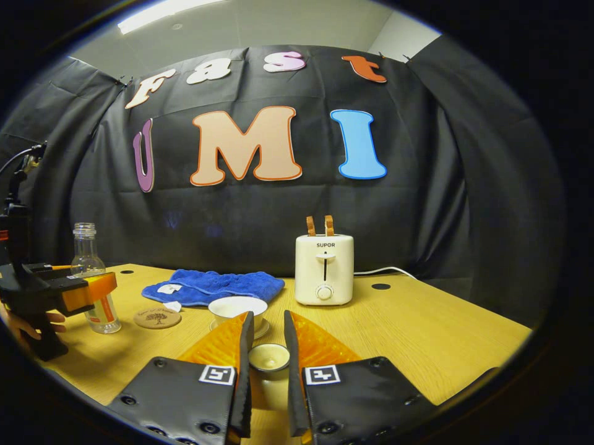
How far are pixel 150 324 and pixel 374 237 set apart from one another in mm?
652

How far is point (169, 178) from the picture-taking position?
1.963 ft

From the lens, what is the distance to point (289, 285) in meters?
0.568

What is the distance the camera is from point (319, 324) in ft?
1.031

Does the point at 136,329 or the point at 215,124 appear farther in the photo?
the point at 215,124

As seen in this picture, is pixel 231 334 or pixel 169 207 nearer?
pixel 231 334

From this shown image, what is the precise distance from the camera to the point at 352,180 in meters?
0.616

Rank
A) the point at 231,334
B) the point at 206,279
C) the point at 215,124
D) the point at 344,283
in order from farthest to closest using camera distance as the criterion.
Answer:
the point at 215,124, the point at 206,279, the point at 344,283, the point at 231,334

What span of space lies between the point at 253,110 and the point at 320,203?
0.451m

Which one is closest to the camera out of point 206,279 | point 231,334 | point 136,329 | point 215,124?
point 231,334

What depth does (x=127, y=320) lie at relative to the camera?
0.222m

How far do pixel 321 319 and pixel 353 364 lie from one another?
30.7 cm

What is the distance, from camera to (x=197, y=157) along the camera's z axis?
0.592 metres

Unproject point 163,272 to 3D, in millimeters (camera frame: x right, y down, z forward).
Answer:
(-493, 214, 590)

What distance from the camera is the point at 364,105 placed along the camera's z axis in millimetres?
617

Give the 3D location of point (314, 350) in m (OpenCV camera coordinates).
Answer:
(0.012, 0.075, 0.082)

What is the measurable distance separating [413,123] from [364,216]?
486 millimetres

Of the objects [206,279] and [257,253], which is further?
[257,253]

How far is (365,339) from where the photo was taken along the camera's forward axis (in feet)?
0.806

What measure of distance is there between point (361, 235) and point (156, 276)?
718mm

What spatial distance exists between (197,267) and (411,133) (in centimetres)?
99.9

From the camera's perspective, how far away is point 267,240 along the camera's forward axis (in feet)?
2.066

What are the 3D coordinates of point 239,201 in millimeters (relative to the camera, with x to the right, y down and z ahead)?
(-183, -79, 613)
